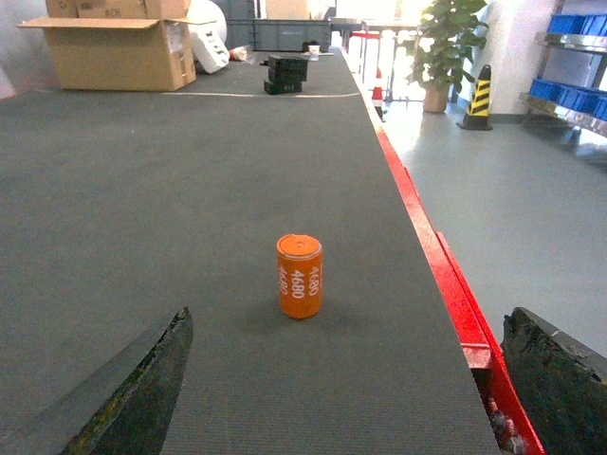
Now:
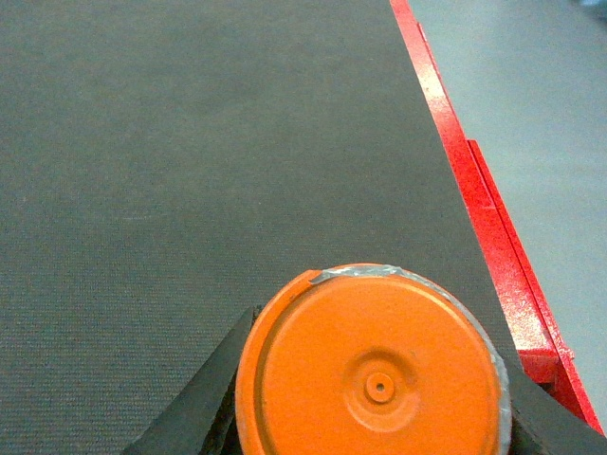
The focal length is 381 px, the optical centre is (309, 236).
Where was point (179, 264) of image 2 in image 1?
[245, 295]
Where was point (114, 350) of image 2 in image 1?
[207, 334]
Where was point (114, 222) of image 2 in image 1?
[206, 275]
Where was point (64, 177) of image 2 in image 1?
[176, 254]
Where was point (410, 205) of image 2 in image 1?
[391, 266]
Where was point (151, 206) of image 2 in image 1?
[227, 267]
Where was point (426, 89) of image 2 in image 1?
[407, 204]
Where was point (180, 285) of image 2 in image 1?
[245, 305]
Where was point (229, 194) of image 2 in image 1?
[274, 261]
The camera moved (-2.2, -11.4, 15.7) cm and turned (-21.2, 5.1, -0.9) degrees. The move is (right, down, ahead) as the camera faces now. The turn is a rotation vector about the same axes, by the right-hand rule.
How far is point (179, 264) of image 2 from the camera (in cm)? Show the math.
In image 1: (245, 295)
Lens distortion: small
Without the rotation = (245, 295) rotated by (21.2, -5.1, 0.9) degrees = (208, 151)
Shift in y = 151 − 264 = -113 px
Pixels from centre = 151 − 236 = -85 px
Depth = (focal length × move down − pixels from centre × move ahead) ÷ shift = (381 × (-11.4) − (-85) × 15.7) ÷ (-113) = (-4343.4 − (-1334.5)) ÷ (-113) = -3008.9 ÷ (-113) = 26.6 cm
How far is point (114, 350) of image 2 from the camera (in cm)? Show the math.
In image 1: (207, 334)
Lens distortion: small
Without the rotation = (207, 334) rotated by (21.2, -5.1, 0.9) degrees = (172, 189)
Shift in y = 189 − 350 = -161 px
Pixels from centre = 189 − 236 = -47 px
Depth = (focal length × move down − pixels from centre × move ahead) ÷ shift = (381 × (-11.4) − (-47) × 15.7) ÷ (-161) = (-4343.4 − (-737.9)) ÷ (-161) = -3605.5 ÷ (-161) = 22.4 cm
